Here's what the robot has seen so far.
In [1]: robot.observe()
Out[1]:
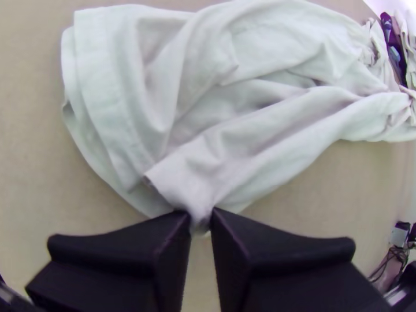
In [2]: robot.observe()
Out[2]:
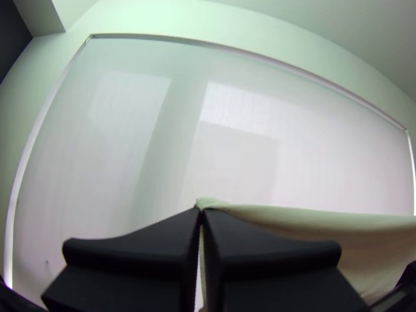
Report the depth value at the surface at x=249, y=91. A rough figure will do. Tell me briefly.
Roughly 704mm from the viewpoint.

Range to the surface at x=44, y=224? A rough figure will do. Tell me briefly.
Close to 465mm.

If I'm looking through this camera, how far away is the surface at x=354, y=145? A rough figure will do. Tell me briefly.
It's roughly 692mm from the lens.

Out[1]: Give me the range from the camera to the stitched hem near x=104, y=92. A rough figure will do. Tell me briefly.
91mm, roughly.

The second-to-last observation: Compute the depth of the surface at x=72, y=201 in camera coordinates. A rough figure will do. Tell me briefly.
It's roughly 108mm from the lens.

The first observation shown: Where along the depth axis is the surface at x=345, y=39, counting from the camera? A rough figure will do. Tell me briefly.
I'd estimate 188mm.

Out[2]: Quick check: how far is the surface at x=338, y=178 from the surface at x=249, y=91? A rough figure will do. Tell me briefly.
I'd say 471mm.

